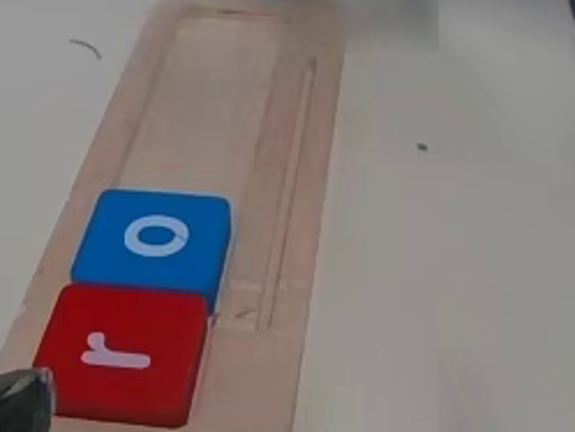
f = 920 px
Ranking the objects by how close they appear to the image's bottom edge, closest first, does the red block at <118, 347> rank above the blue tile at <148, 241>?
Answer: Yes.
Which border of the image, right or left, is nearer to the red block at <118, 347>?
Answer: Left.
